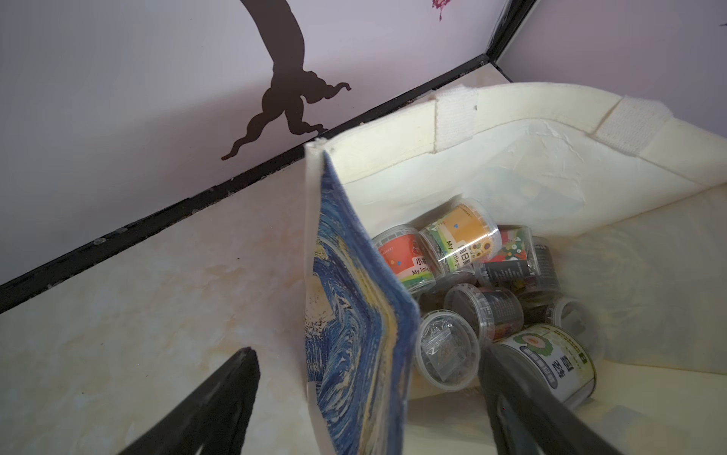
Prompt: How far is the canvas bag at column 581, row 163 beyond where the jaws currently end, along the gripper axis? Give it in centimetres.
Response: Something like 16cm.

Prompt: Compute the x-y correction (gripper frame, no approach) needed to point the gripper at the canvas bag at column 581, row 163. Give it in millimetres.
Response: The in-plane displacement from the gripper axis to the canvas bag at column 581, row 163 amounts to 197mm to the right and 26mm up.

